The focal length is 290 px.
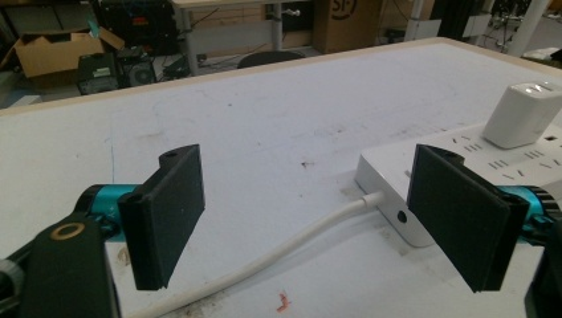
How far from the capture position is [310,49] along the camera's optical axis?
9.050 feet

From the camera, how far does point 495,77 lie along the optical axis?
0.466 meters

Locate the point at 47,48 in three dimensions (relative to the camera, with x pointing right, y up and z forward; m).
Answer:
(-1.520, 0.719, 1.852)

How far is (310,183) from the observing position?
26.2cm

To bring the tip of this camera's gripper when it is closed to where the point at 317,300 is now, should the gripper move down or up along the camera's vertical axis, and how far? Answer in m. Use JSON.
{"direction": "down", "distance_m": 0.080}

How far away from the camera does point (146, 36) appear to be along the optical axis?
7.948ft

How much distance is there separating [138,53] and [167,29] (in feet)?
3.399

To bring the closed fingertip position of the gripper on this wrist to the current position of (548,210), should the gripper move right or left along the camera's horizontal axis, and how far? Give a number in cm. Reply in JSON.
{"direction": "right", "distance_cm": 5.8}

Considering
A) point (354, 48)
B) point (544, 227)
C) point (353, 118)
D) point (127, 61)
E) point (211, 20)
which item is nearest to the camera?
point (544, 227)

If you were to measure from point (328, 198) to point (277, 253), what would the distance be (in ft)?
0.244

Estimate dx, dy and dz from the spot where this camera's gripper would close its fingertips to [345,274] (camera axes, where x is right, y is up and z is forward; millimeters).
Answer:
(33, -70, 78)

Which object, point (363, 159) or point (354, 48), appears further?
point (354, 48)

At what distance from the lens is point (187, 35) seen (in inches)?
64.91

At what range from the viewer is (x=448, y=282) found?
18.7 cm

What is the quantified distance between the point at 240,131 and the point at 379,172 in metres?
0.169

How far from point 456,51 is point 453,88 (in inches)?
8.26

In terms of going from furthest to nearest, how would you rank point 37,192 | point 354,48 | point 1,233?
point 354,48
point 37,192
point 1,233

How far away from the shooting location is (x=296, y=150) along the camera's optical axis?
30.3 centimetres

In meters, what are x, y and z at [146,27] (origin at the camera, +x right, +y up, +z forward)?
(-1.126, 1.103, 2.386)

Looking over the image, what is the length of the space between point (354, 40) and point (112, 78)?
210.5 centimetres

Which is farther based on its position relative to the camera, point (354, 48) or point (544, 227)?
point (354, 48)

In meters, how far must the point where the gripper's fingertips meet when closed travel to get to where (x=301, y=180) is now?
0.153

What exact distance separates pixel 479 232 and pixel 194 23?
240.6 cm

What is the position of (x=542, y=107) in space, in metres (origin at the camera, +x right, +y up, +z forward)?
(0.211, 0.041, 0.230)

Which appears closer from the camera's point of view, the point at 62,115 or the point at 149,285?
the point at 149,285

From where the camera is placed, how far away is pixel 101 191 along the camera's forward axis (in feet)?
0.257

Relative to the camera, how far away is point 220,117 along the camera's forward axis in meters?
0.359
